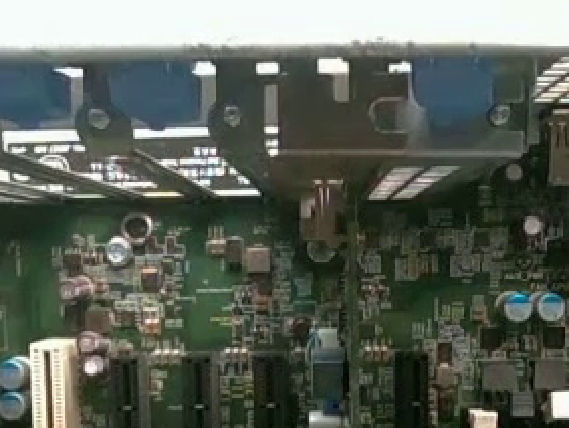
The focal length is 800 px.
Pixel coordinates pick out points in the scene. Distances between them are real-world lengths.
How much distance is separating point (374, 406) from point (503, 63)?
13.5 cm

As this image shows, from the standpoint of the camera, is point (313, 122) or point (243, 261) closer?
point (313, 122)

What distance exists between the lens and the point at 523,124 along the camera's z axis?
0.123m

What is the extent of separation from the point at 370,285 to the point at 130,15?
157 millimetres

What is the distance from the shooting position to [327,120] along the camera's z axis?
123mm

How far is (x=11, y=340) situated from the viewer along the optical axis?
9.19 inches

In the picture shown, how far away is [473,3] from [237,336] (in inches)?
6.39

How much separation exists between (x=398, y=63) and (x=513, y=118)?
2.0cm

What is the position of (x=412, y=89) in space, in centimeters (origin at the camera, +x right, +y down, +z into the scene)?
(1.8, -1.7, 11.5)

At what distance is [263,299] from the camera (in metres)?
0.231

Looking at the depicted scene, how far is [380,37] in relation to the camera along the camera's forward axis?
83 millimetres

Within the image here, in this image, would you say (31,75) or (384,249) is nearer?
(31,75)

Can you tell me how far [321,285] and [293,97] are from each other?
0.116 metres

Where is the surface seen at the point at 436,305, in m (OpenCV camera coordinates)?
(0.044, 0.027, 0.229)

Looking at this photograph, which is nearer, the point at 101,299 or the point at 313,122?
the point at 313,122

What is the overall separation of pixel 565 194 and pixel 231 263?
98 millimetres

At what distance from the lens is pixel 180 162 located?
153 mm

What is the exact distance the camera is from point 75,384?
227 millimetres

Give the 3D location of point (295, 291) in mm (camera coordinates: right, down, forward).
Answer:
(3, 23, 231)

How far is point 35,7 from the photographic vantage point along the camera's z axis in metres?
0.085

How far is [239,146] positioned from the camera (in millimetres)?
127
